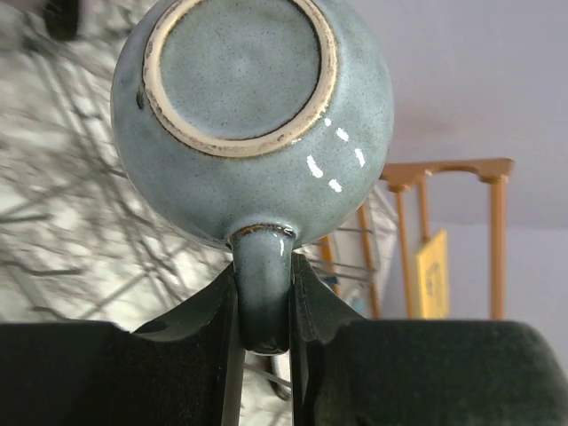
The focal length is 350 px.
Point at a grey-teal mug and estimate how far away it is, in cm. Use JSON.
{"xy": [251, 106], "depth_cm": 9.7}
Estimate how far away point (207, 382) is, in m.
0.068
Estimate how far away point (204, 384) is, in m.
0.066
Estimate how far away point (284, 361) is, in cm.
56.0
